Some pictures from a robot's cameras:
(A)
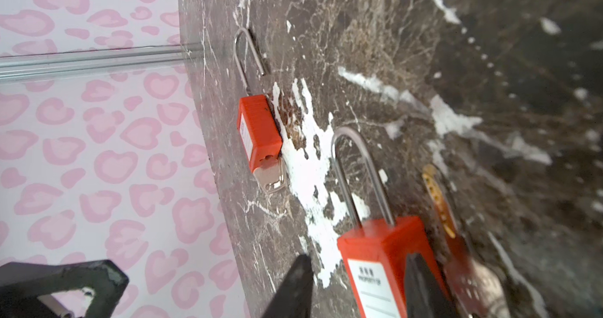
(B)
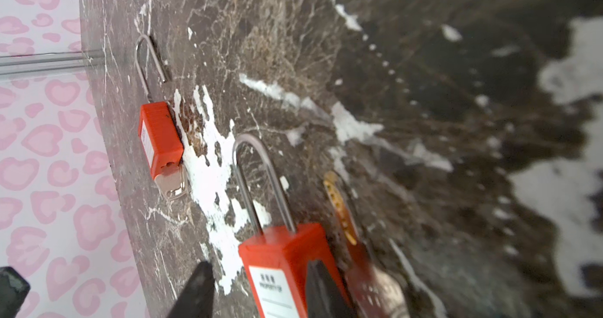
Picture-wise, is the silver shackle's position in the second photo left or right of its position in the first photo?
left

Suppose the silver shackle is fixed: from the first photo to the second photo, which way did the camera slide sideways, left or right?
right

